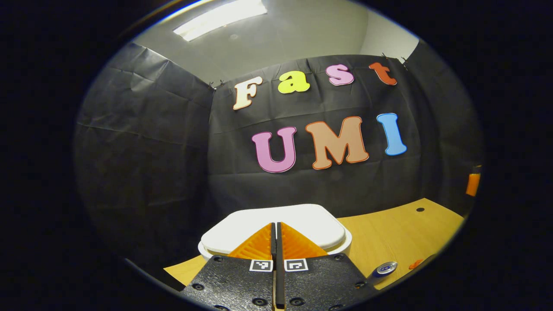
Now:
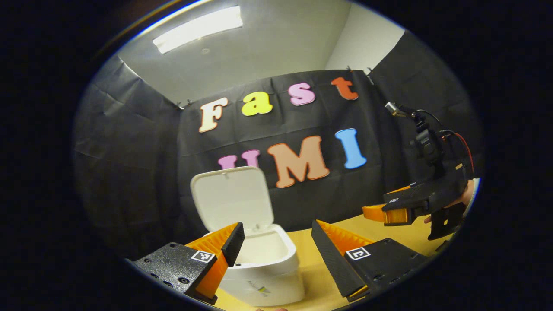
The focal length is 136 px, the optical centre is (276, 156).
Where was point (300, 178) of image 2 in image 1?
[339, 160]
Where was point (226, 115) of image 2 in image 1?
[261, 93]
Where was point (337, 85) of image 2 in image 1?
[375, 70]
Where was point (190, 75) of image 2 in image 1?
[220, 58]
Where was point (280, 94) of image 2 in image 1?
[317, 74]
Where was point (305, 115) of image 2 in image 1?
[345, 95]
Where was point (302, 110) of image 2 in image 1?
[341, 90]
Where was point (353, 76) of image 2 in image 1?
[390, 63]
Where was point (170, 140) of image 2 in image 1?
[202, 117]
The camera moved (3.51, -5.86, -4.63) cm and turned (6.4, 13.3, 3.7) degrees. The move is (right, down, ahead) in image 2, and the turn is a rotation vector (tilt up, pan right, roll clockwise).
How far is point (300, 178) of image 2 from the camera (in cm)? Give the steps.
Same point in image 1: (339, 160)
Lens distortion: small
Without the rotation = (339, 160) rotated by (-6.4, -13.3, -3.7) degrees = (305, 172)
Shift in y = 172 - 178 = -6 px, too small to triangulate
Estimated depth ~ 81.8 cm
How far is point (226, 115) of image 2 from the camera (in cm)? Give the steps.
Same point in image 1: (261, 93)
Lens distortion: too large to triangulate
Estimated depth ~ 94.1 cm
